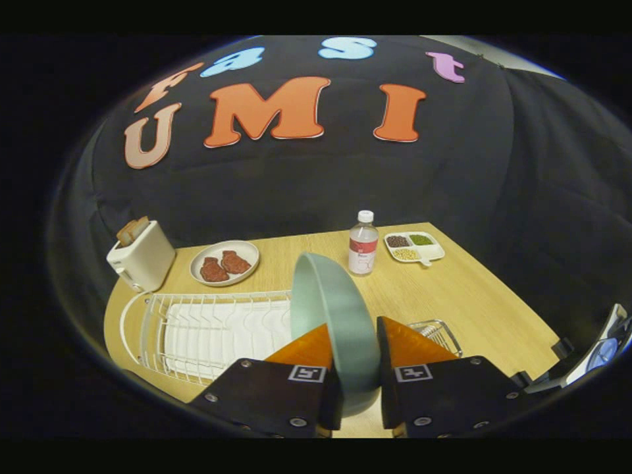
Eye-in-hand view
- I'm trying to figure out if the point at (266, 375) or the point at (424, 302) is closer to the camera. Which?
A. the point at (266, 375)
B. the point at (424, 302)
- A.
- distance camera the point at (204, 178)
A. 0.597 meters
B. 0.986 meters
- A.
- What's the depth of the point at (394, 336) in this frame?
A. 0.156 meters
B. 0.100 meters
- B.
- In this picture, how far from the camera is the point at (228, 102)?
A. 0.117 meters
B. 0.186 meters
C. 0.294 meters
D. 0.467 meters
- D.
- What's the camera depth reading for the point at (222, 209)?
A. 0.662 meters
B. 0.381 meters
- A.
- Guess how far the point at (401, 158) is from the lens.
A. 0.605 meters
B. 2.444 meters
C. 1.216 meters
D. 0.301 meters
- A.
